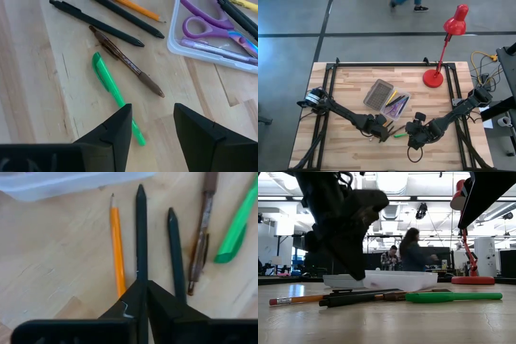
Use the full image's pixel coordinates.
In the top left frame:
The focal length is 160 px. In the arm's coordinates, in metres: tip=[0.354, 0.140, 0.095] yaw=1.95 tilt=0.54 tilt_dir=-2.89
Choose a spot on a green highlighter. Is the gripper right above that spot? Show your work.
Green highlighter: pixel (111, 86)
Spot straight below the gripper: (144, 113)
Error right in the picture ≈ -0.044 m
Error up in the picture ≈ 0.035 m
Picture right, in the arm's axes = (cos(yaw), sin(yaw)) = (cos(1.95), sin(1.95)) = (-0.370, 0.929)
Picture up, in the arm's axes = (-sin(yaw), cos(yaw)) = (-0.929, -0.370)
Move = error right * picture right + error up * picture up = -0.044 * (-0.370, 0.929) + 0.035 * (-0.929, -0.370) = (-0.016, -0.054) m
New position = tip + move = (0.354, 0.140) + (-0.016, -0.054) = (0.338, 0.086) m
Length of the move = sqrt((-0.016)^2 + (-0.054)^2) = 0.056 m
Lined up (within 0.02 m)? 0.056 >= 0.02, so no
